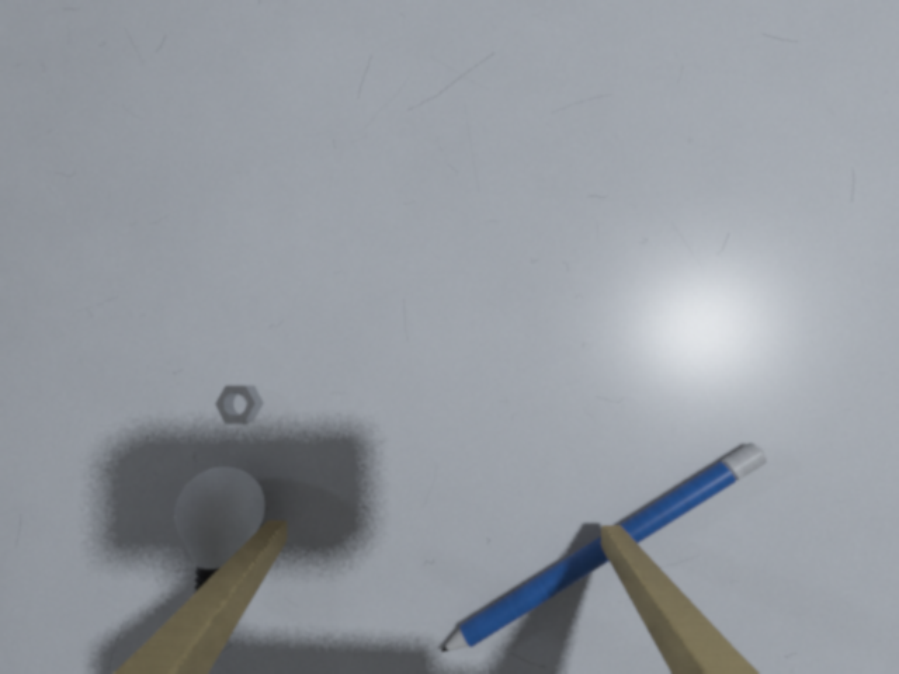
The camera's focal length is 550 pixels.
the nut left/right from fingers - left 0.08 m
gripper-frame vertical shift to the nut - up 0.03 m
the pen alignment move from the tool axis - right 0.05 m and down 0.01 m
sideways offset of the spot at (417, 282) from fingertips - left 0.01 m
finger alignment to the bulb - left 0.07 m and up 0.00 m
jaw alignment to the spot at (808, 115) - right 0.12 m and up 0.13 m
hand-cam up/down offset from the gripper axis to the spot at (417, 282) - up 0.08 m
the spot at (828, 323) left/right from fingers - right 0.12 m
